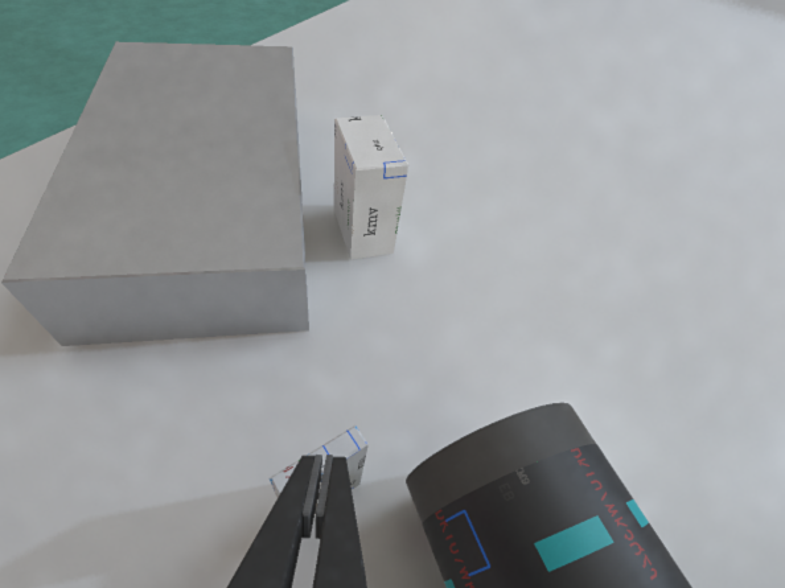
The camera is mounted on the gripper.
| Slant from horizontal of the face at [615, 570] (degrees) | 0 |
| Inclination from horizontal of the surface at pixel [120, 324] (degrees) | 90 |
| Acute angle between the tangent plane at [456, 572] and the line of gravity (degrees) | 15 |
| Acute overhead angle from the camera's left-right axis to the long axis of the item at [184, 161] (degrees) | 81 |
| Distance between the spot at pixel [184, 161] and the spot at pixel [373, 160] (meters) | 0.098 |
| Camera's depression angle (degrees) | 50 |
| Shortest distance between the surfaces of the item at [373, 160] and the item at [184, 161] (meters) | 0.020 |
